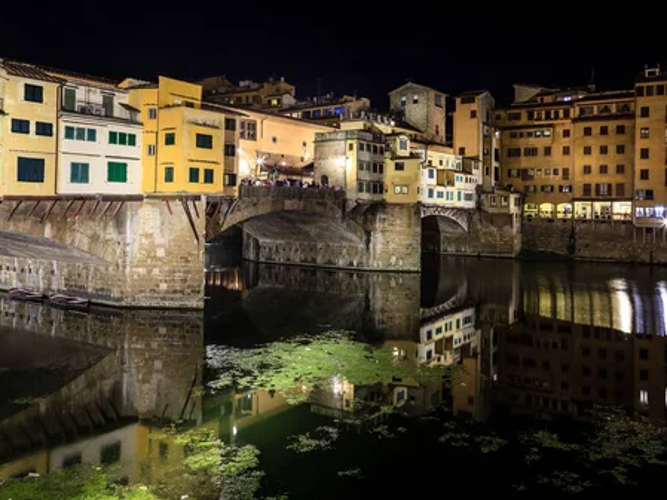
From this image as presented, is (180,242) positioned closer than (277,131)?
Yes

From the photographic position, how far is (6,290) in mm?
40526

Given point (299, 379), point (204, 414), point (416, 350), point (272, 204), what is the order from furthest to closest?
point (272, 204) > point (416, 350) > point (299, 379) > point (204, 414)

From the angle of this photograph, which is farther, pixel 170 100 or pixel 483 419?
pixel 170 100

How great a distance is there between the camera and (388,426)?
18.9 m

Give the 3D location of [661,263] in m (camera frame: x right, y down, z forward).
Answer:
(34.84, 1.42, 66.50)

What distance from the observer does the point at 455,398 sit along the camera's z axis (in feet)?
71.3

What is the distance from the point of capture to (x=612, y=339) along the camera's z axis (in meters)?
31.4

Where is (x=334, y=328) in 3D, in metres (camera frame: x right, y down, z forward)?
(0.09, 4.20, 33.95)

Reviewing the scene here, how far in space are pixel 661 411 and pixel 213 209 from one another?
29.2 m

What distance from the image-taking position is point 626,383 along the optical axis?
23639mm

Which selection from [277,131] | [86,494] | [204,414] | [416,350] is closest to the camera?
[86,494]

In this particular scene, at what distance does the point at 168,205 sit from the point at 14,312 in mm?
10173

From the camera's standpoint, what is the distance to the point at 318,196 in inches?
2080

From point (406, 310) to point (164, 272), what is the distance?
1499 centimetres

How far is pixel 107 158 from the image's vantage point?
114ft

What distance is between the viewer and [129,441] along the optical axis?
17.5 meters

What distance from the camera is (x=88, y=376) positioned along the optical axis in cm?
2393

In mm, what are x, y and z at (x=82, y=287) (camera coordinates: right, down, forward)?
(-14488, 2145, 37192)

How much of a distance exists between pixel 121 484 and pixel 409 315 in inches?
1022

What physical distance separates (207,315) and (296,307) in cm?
643

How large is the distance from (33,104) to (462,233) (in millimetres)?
56616

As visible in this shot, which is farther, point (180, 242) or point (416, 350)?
point (180, 242)
